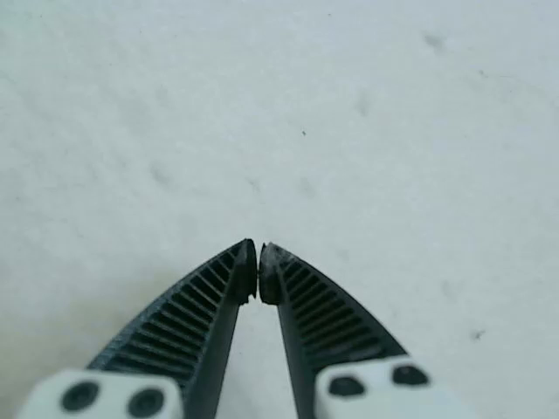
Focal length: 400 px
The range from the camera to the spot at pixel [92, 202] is 0.170 metres.
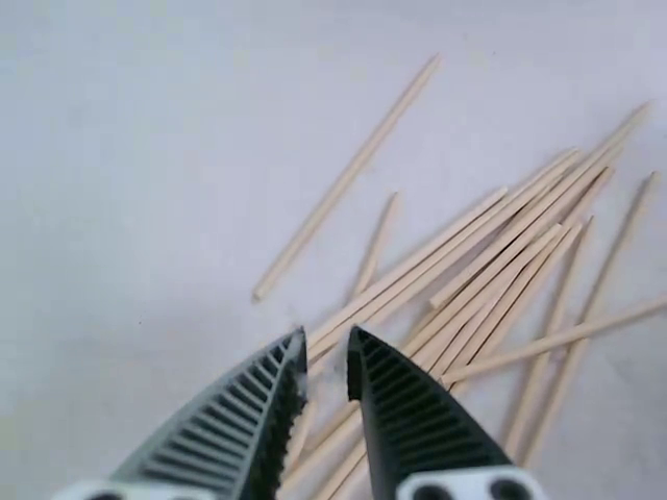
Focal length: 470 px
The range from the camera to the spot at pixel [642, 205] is 0.247 metres.
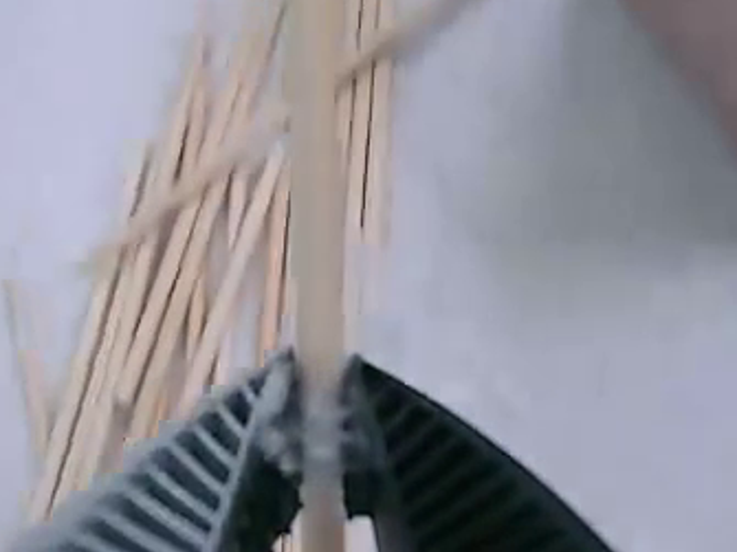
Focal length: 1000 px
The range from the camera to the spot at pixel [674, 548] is 0.286 metres.
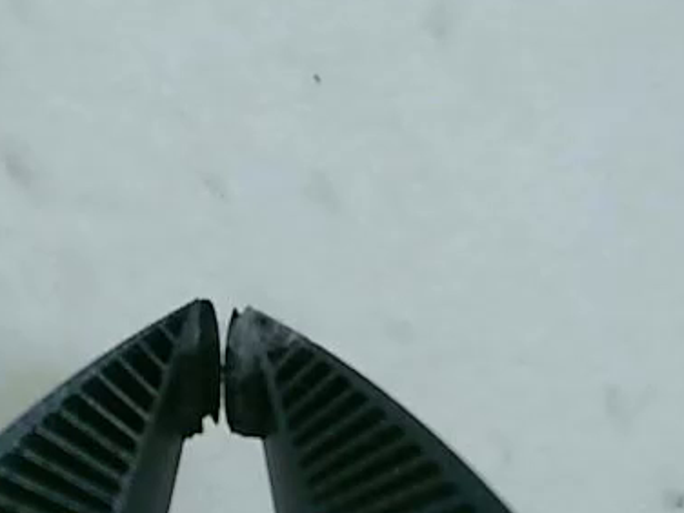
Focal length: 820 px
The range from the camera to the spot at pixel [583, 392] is 0.197 metres.
